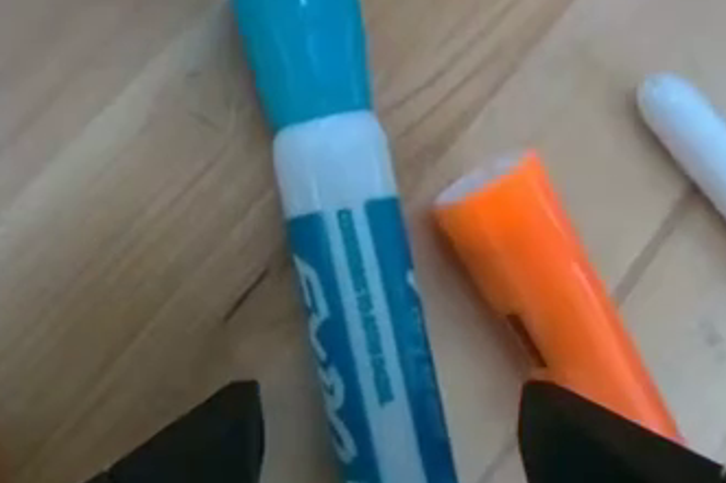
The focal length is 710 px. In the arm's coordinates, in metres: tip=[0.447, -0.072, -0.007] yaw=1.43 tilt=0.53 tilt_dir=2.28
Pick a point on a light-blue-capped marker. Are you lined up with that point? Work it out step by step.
Light-blue-capped marker: at (359, 352)
Spot straight below the gripper: (395, 419)
Error right in the image ~ -0.012 m
Error up in the image ~ 0.010 m
Image right, in the arm's axes = (cos(yaw), sin(yaw)) = (cos(1.43), sin(1.43)) = (0.140, 0.990)
Image up, in the arm's axes = (-sin(yaw), cos(yaw)) = (-0.990, 0.140)
Move = error right * image right + error up * image up = -0.012 * (0.140, 0.990) + 0.010 * (-0.990, 0.140) = (-0.012, -0.010) m
New position = tip + move = (0.447, -0.072) + (-0.012, -0.010) = (0.435, -0.082) m
Length of the move = sqrt((-0.012)**2 + (-0.010)**2) = 0.016 m
Lined up (within 0.02 m)? 0.016 < 0.02, so yes
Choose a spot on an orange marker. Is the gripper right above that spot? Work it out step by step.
Orange marker: at (545, 300)
Spot straight below the gripper: (395, 419)
Error right in the image ~ 0.022 m
Error up in the image ~ 0.018 m
Image right, in the arm's axes = (cos(yaw), sin(yaw)) = (cos(1.43), sin(1.43)) = (0.140, 0.990)
Image up, in the arm's axes = (-sin(yaw), cos(yaw)) = (-0.990, 0.140)
Move = error right * image right + error up * image up = 0.022 * (0.140, 0.990) + 0.018 * (-0.990, 0.140) = (-0.015, 0.024) m
New position = tip + move = (0.447, -0.072) + (-0.015, 0.024) = (0.432, -0.048) m
Length of the move = sqrt((-0.015)**2 + 0.024**2) = 0.028 m
Lined up (within 0.02 m)? 0.028 >= 0.02, so no
